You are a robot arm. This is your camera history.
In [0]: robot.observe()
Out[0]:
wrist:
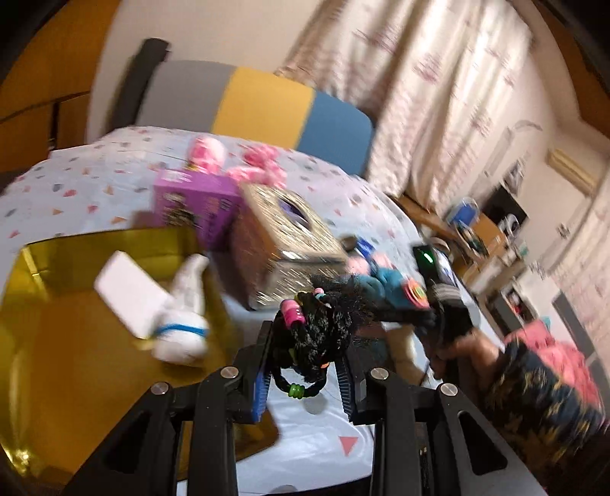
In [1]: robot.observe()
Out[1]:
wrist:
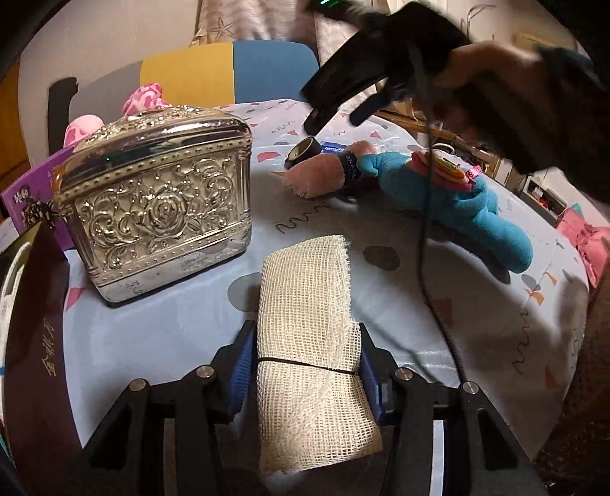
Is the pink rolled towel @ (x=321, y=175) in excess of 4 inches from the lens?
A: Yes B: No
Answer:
A
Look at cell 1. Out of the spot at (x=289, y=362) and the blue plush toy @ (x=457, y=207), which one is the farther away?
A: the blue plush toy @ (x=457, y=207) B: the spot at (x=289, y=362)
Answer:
A
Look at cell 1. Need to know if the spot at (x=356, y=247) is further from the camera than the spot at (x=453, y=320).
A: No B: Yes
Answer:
B
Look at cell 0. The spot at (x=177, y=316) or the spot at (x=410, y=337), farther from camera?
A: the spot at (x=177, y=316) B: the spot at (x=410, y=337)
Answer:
B
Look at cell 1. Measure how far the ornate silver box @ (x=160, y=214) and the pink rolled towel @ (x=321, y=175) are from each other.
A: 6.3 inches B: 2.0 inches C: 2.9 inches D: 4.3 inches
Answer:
A
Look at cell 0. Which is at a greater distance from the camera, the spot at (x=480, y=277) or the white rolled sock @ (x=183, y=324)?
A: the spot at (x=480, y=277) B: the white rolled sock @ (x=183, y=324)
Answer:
A
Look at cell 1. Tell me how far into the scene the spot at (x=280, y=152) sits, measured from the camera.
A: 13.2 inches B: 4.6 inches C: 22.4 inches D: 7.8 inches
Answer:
A
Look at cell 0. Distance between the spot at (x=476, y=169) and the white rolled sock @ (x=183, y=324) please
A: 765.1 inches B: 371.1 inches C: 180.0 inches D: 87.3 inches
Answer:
D
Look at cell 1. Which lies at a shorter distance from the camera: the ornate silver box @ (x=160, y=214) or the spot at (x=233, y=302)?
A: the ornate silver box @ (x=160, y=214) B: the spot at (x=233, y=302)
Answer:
A
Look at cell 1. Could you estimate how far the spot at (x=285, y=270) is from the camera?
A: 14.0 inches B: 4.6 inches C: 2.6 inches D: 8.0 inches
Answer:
B
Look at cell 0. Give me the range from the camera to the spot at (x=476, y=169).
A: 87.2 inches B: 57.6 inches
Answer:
B
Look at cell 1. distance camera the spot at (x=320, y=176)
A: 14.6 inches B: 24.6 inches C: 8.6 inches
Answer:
C
